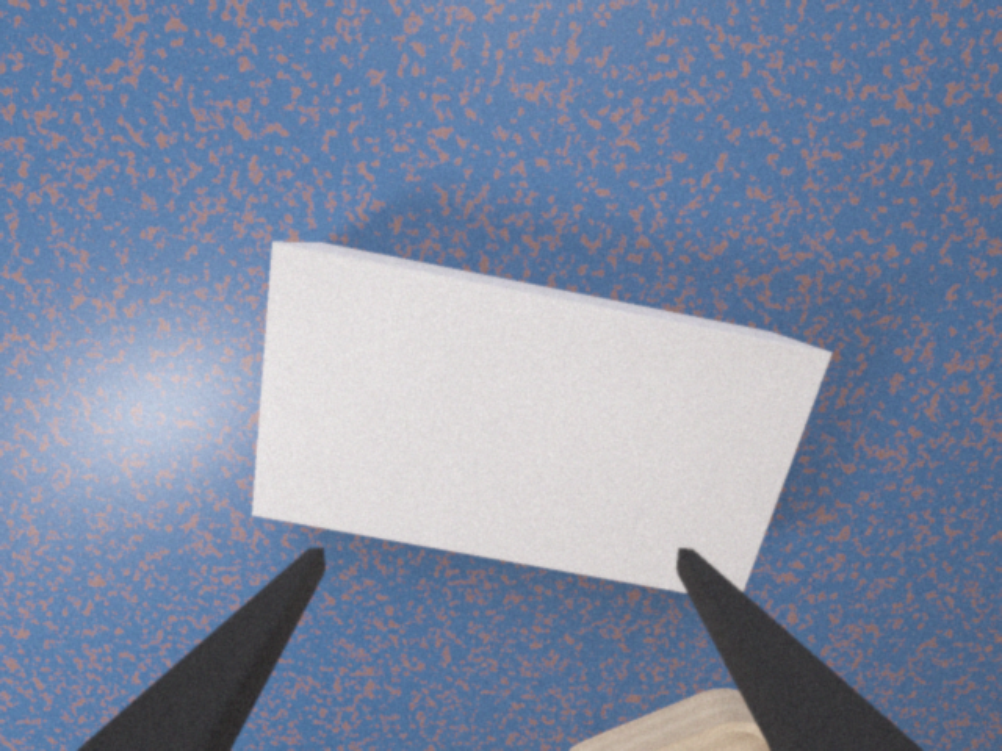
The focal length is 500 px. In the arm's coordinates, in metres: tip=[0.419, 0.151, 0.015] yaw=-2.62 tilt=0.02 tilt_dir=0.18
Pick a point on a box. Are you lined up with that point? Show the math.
Box: at (522, 418)
Going straight down, the gripper lands at: (504, 432)
Gap right in the image ≈ 0.007 m
Gap up in the image ≈ 0.005 m
Image right, in the arm's axes = (cos(yaw), sin(yaw)) = (cos(-2.62), sin(-2.62)) = (-0.867, -0.498)
Image up, in the arm's axes = (-sin(yaw), cos(yaw)) = (0.498, -0.867)
Move = gap right · image right + gap up · image up = 0.007 · (-0.867, -0.498) + 0.005 · (0.498, -0.867) = (-0.004, -0.008) m
New position = tip + move = (0.419, 0.151) + (-0.004, -0.008) = (0.415, 0.143) m
Length of the move = √((-0.004)² + (-0.008)²) = 0.009 m
Lined up (within 0.02 m)? 0.009 < 0.02, so yes
